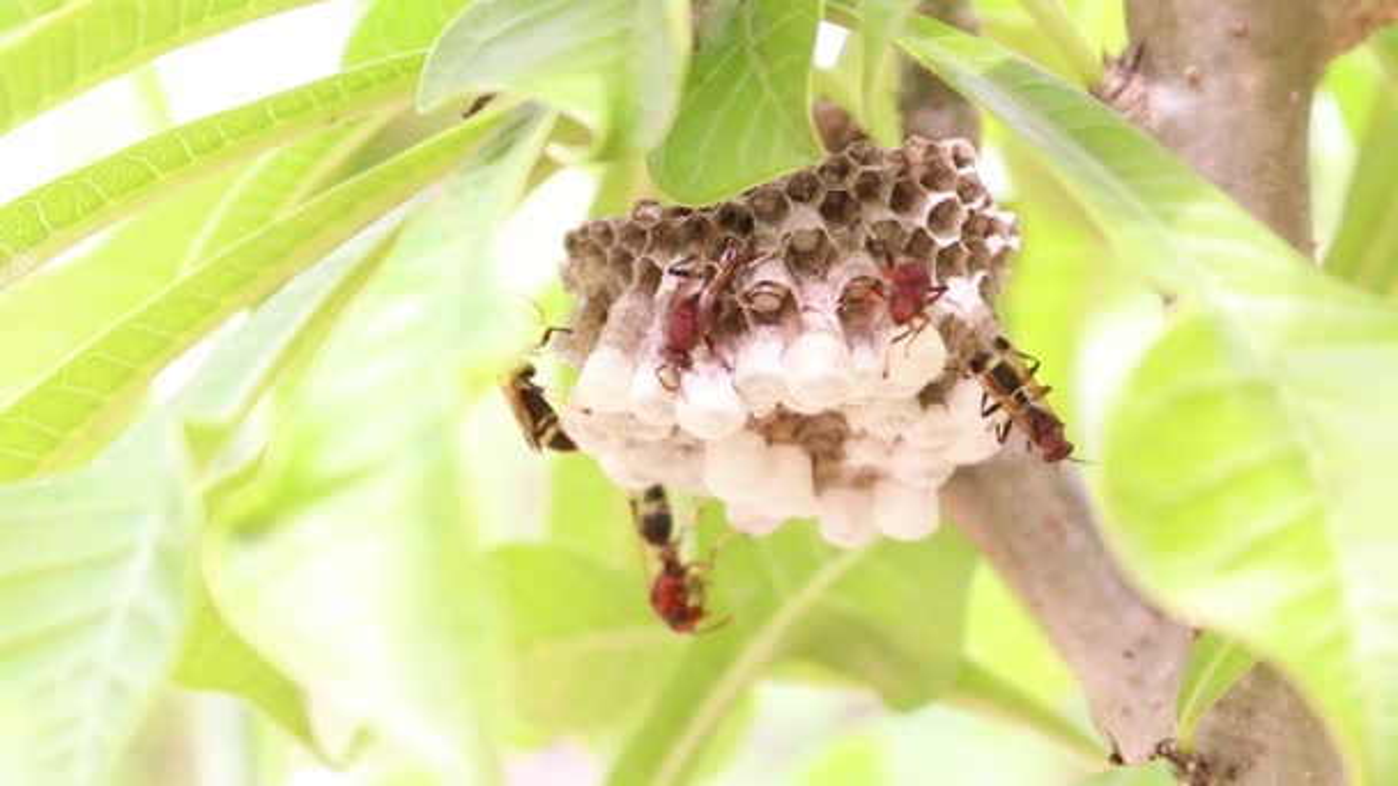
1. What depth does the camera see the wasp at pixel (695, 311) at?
About 31.5cm
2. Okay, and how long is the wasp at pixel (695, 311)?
About 1.8cm
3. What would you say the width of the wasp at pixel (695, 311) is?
About 0.6cm
